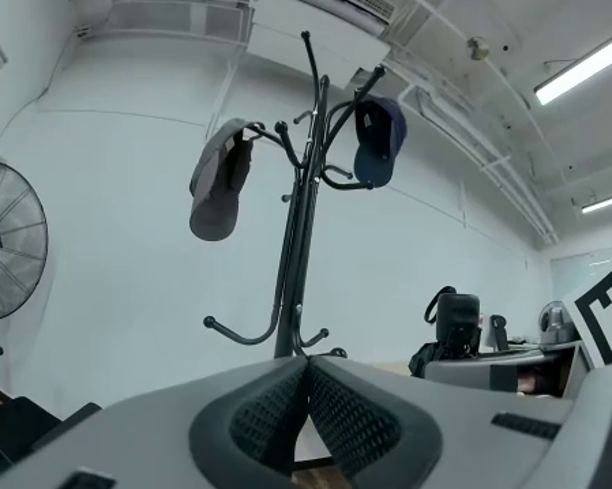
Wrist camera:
**i need the depth for the surface at (371, 278)
Measure in meters.**
1.40

**Looking at this photo, is the surface at (423, 228) or the surface at (469, 324) farther from where the picture was taken?**
surface at (423, 228)

**Distance of the surface at (262, 318) from the lens? Measure in meters.**
1.11

**How far away from the viewer does the surface at (484, 169) sit? Measure in meters.**
1.87

**Between the surface at (274, 98) and the surface at (476, 343), which is nearer the lens?**
surface at (476, 343)

**In the actual world, the surface at (423, 228) is how far from the surface at (262, 318)? Measure in meters.**
1.54

